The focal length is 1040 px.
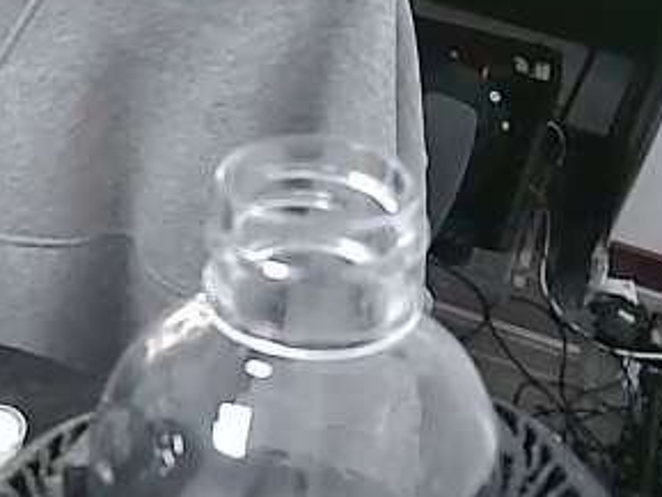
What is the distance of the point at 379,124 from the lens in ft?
2.256

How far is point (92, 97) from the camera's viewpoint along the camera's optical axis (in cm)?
69.8

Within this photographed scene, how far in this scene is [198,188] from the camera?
714mm

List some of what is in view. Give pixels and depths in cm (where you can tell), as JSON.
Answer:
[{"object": "clear uncapped bottle", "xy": [294, 401]}, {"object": "grey garment", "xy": [8, 106], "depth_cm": 71.7}]

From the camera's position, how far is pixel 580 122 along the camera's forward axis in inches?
64.44

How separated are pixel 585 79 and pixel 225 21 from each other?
1.069 metres

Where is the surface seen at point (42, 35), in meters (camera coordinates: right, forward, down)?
(-0.190, 0.683, -0.140)

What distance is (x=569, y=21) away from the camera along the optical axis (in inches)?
61.37

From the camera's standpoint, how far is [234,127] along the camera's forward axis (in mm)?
681

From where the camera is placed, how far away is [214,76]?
2.182 ft

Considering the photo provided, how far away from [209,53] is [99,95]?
90 mm

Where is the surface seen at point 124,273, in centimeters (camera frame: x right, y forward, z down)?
(-15.5, 77.5, 1.9)

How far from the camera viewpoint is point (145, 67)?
2.217ft
